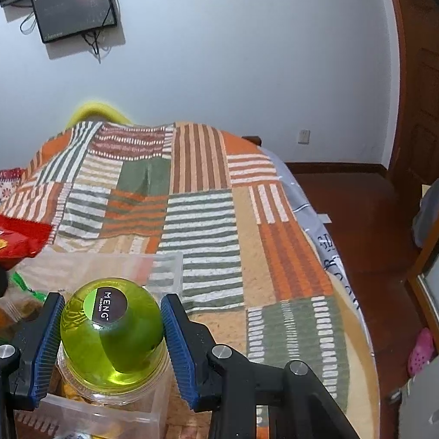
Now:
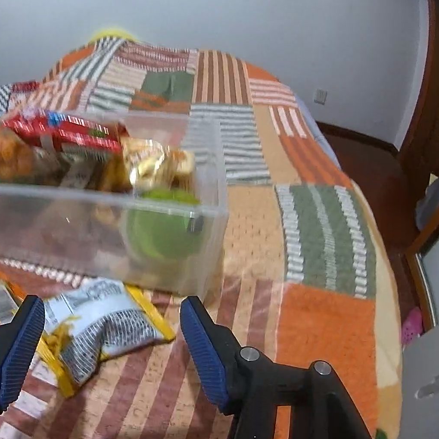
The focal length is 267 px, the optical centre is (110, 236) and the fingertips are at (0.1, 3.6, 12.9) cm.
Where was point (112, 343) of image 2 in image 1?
out of view
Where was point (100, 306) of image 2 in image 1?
out of view
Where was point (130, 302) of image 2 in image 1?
out of view
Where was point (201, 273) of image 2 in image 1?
[155, 431]
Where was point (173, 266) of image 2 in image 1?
[132, 424]
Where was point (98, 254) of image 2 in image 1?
[67, 410]
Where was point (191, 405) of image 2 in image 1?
out of view
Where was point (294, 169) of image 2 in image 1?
[271, 278]
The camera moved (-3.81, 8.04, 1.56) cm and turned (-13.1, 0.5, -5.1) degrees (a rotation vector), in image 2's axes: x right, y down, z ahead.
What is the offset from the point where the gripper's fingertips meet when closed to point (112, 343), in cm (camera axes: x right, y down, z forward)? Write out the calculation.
In image 1: out of view, so can't triangulate
Depth ≈ 14.6 cm
Right of the camera ≈ 0.1 cm
Down from the camera ≈ 6.2 cm
From the fingertips = (right, down, depth) - fingertips = (0.1, 6.2, 14.6) - (0.1, 3.6, 12.9) = (0.0, 2.6, 1.7) cm
Would closing now pinch that exact spot? no
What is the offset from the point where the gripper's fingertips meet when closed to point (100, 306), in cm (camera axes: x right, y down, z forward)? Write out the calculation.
In image 1: out of view, so can't triangulate
Depth ≈ 15.1 cm
Right of the camera = (x - centre x) · depth / focal length = (100 - 110) · 15.1 / 267 = -0.6 cm
Down from the camera = (y - centre y) · depth / focal length = (306 - 236) · 15.1 / 267 = 4.0 cm
From the fingertips = (right, down, depth) - fingertips = (-0.6, 4.0, 15.1) - (0.1, 3.6, 12.9) = (-0.7, 0.4, 2.2) cm
Would closing now pinch that exact spot? no
